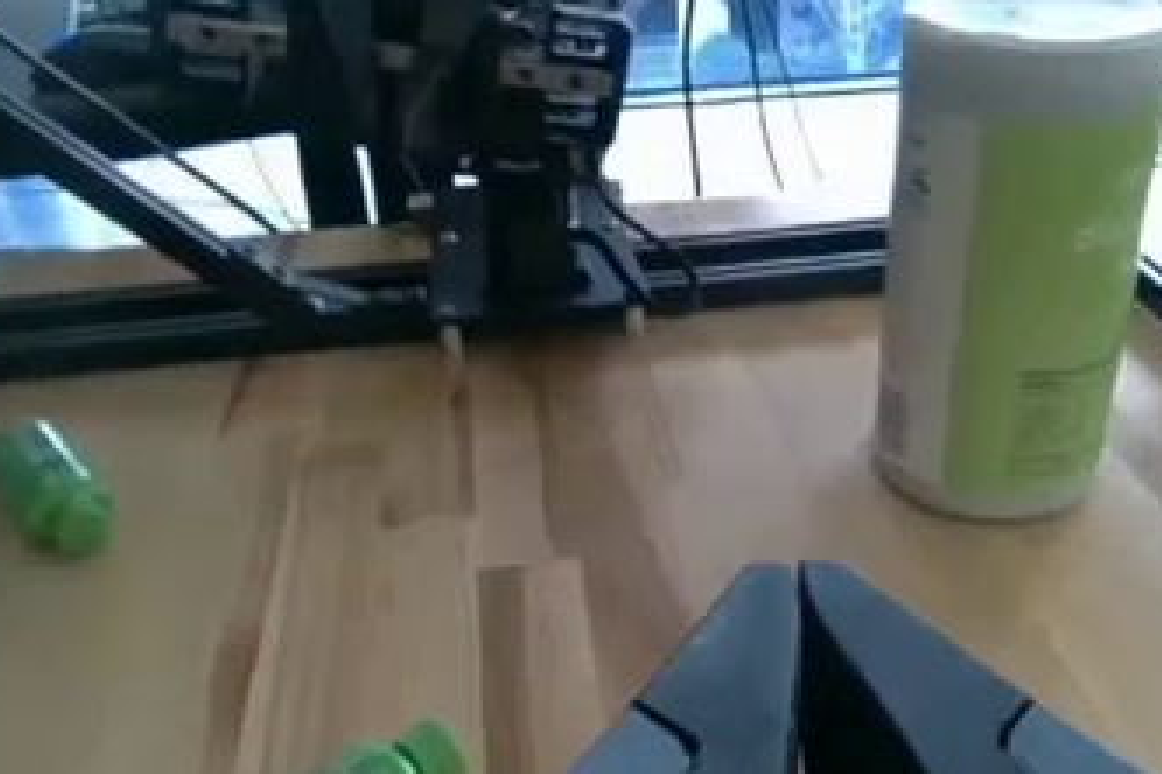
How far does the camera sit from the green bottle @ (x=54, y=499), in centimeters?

The green bottle @ (x=54, y=499) sits about 49.3 centimeters away.

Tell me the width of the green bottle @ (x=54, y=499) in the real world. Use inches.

It's about 1.5 inches across.

